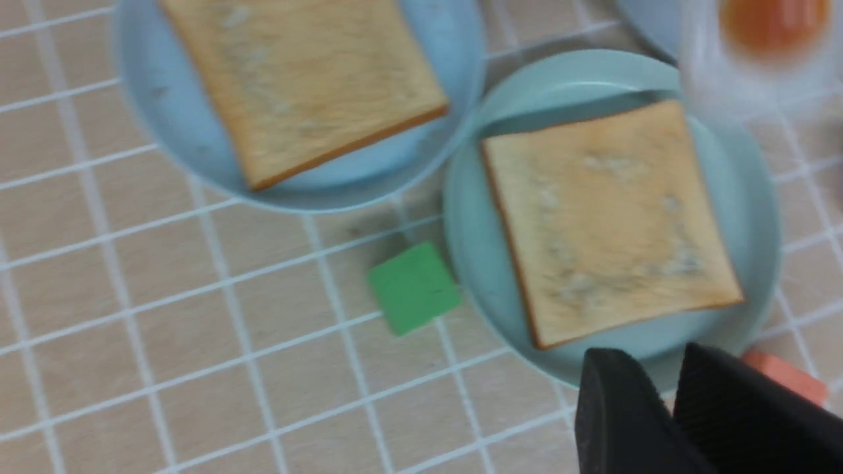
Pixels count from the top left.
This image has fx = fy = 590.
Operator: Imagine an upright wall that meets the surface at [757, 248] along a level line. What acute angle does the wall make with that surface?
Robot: about 39°
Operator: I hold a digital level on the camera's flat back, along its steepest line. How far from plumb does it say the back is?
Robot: about 78°
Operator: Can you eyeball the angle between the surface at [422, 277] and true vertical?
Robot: about 89°
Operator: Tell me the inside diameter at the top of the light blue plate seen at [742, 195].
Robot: about 178 millimeters
